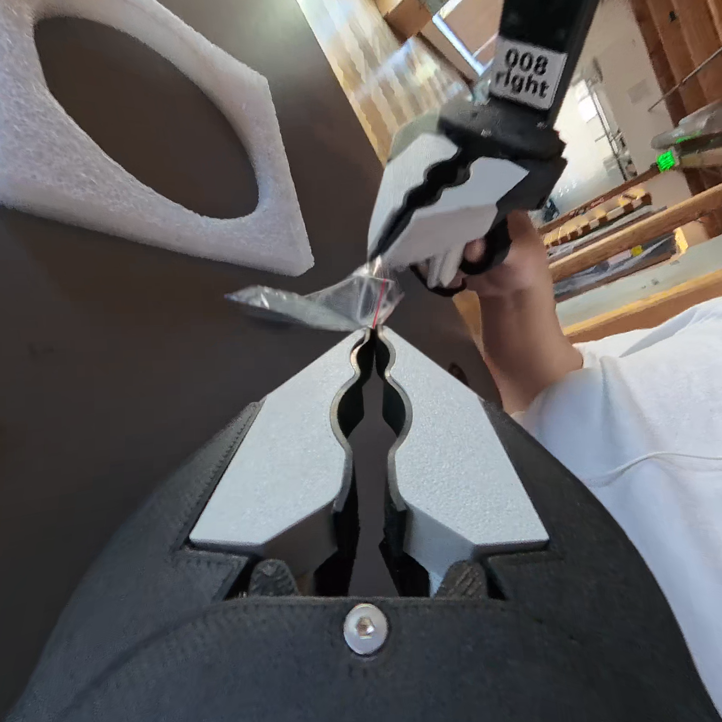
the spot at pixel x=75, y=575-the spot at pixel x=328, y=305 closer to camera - the spot at pixel x=75, y=575
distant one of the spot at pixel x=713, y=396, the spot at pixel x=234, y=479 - the spot at pixel x=713, y=396
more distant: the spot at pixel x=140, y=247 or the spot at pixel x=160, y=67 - the spot at pixel x=160, y=67
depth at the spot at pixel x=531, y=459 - 3.1 inches
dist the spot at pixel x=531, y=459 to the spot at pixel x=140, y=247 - 5.7 inches
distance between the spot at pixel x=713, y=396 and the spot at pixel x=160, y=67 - 13.1 inches
